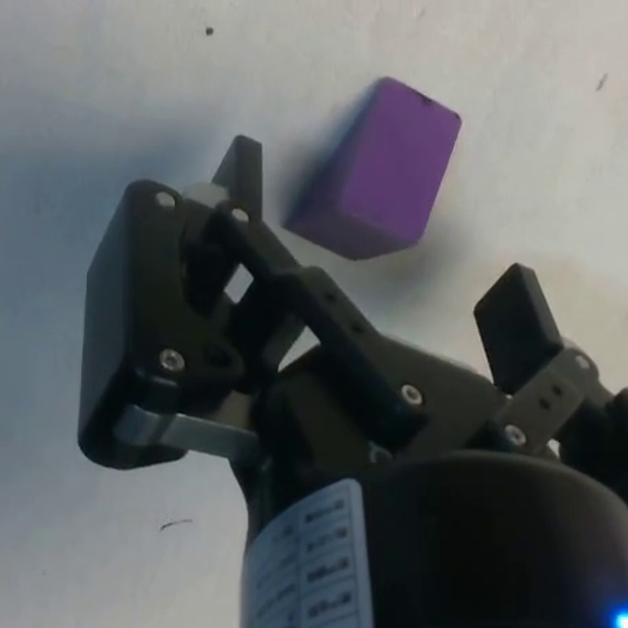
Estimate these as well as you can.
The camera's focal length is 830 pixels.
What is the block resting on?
The block is on a whitish, lightly marked surface.

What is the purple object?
A block

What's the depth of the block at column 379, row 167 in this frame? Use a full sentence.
The block at column 379, row 167 lies at roughly 23.8 centimeters from the camera.

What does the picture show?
A black robotic gripper with open fingers is near a purple block on a whitish surface.

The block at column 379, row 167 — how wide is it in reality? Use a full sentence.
The width of the block at column 379, row 167 is 3.7 centimeters.

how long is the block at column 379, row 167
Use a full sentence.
In real life, the block at column 379, row 167 is about 5.7 centimeters long.

